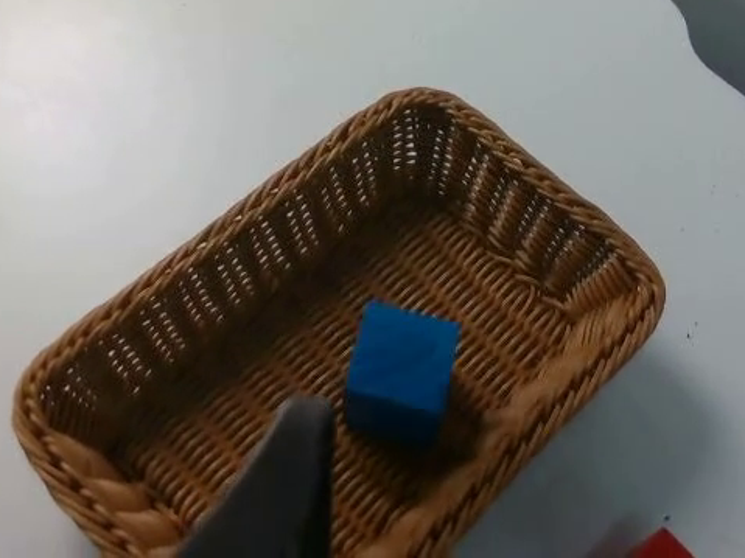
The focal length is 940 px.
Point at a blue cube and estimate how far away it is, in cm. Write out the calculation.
Position in the image: (402, 369)
Edge pixels: (384, 438), (416, 311)
Span in pixels = √((416 − 384)² + (438 − 311)²) = 131 px
Physical span ≈ 7.0 cm
Distance from the camera = focal length × physical span / span in pixels = 940 × 7.0 / 131 = 50.2 cm
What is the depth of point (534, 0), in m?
0.68
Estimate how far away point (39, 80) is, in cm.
61.8
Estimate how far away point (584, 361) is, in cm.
47.4
